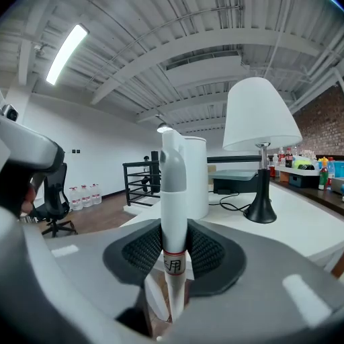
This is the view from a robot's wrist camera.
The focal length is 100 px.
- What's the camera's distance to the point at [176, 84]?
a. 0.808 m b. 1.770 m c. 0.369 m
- b. 1.770 m
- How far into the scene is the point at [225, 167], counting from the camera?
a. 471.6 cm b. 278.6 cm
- a. 471.6 cm
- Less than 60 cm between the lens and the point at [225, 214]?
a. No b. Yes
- b. Yes
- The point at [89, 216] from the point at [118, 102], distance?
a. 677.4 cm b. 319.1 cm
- b. 319.1 cm
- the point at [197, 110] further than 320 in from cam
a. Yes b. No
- b. No
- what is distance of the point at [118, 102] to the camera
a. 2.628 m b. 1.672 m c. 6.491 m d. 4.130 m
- a. 2.628 m
